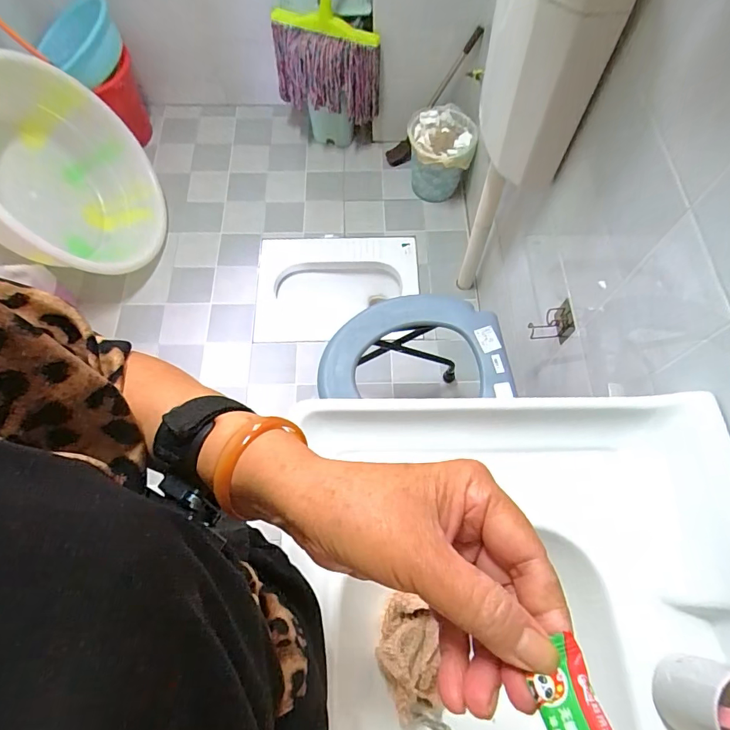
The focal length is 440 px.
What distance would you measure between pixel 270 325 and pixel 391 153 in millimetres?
862

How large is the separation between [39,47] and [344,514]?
76.99 inches

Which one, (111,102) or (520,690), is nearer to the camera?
(520,690)

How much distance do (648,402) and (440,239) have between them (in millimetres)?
1248

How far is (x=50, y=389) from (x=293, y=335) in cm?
148.0

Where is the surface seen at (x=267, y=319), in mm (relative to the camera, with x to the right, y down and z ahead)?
(-370, -172, 1654)

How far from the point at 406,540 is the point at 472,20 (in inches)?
71.40

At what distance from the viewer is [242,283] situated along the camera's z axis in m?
1.587

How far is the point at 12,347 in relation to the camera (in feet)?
0.652

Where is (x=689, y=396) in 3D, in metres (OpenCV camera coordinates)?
(0.359, 0.035, 0.483)

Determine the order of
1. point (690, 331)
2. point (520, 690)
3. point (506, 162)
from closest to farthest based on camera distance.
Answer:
point (520, 690) → point (506, 162) → point (690, 331)

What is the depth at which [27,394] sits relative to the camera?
0.210m

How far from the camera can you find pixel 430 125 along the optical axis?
149.6cm

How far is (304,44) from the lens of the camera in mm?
1429

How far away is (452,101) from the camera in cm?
155.4

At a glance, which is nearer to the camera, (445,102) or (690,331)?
(690,331)

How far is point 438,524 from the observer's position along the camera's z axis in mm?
185

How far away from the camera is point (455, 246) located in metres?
1.591

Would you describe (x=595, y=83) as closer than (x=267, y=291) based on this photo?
Yes

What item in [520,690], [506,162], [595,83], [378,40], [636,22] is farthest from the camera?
[378,40]

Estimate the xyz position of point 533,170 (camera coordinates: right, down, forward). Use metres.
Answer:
(0.351, -0.405, 0.908)

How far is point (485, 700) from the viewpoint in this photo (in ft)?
0.546

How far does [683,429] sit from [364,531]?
46.8cm
